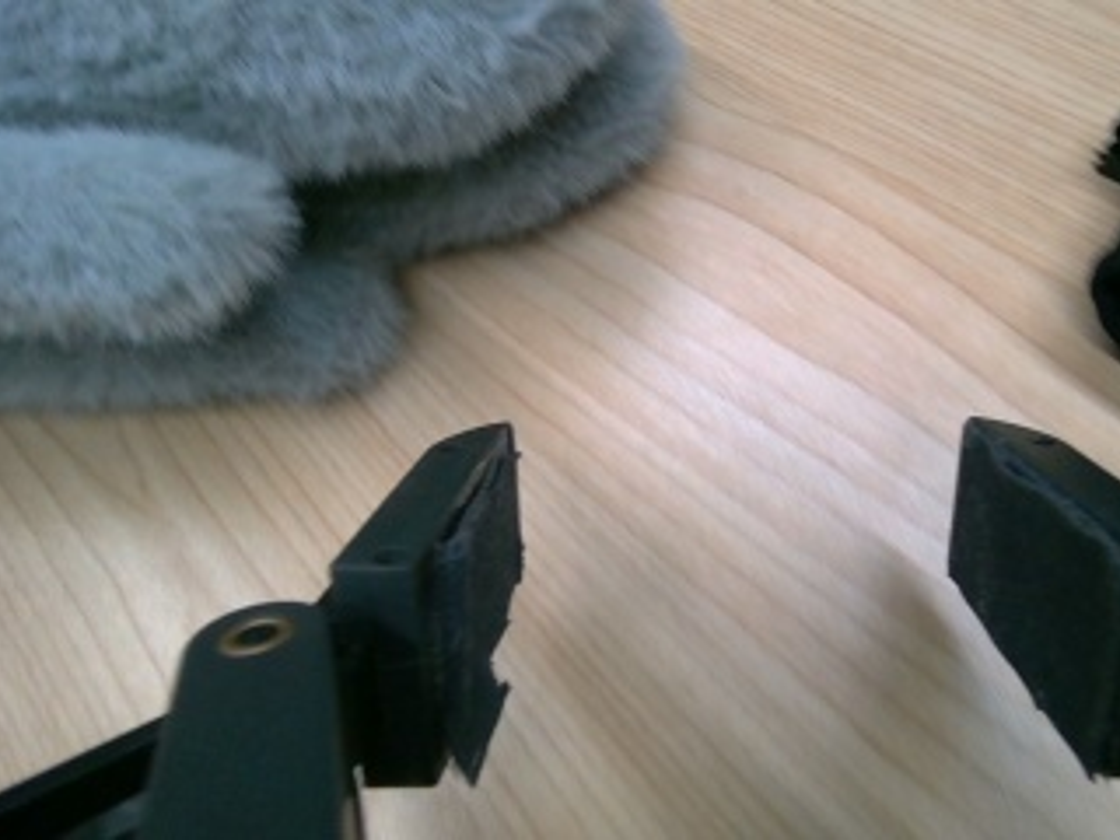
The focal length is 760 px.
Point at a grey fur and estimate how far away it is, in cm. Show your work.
Pixel: (113, 236)
Edge pixels: (109, 339), (114, 136)
Apparent span = sqrt((114 - 109)**2 + (339 - 136)**2) = 203 px
True span ~ 3.0 cm
Depth = focal length * true span / apparent span = 760 * 3.0 / 203 = 11.2 cm
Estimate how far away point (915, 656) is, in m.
0.11
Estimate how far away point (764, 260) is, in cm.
14.5
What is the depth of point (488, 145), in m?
0.13
